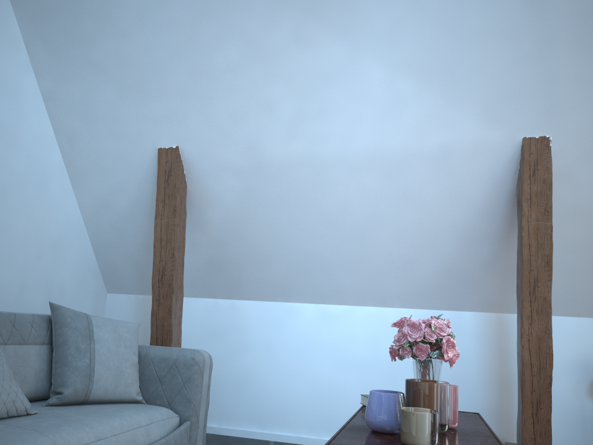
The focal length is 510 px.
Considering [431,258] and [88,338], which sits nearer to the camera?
[88,338]

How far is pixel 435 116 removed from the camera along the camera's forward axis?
2881 millimetres

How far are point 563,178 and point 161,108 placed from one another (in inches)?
95.3

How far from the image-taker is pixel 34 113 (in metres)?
3.32

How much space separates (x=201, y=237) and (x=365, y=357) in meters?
1.42

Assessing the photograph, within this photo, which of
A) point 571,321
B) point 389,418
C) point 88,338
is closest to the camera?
point 389,418

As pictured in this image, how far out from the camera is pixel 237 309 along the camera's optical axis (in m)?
3.82

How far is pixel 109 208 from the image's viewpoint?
370cm

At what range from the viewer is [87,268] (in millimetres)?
3857

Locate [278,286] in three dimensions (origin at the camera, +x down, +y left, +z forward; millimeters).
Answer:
(460, 131, 3694)

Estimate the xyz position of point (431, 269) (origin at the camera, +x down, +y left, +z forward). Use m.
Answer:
(0.31, -0.88, 3.35)

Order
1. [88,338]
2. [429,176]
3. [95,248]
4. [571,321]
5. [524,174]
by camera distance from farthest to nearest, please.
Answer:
[95,248], [571,321], [429,176], [524,174], [88,338]

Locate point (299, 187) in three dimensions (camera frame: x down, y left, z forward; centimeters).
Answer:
(-22, -2, 328)

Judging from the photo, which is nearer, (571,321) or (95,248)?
(571,321)

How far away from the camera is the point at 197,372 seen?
108 inches

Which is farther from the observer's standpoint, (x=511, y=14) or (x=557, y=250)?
(x=557, y=250)

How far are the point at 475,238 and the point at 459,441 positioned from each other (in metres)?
2.01

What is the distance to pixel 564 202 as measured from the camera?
2949 millimetres

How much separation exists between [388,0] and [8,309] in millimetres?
2833

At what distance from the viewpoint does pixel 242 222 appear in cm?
350

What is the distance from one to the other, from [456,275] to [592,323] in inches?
35.2

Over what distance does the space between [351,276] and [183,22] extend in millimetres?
1917

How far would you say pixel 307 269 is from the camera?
3568 mm
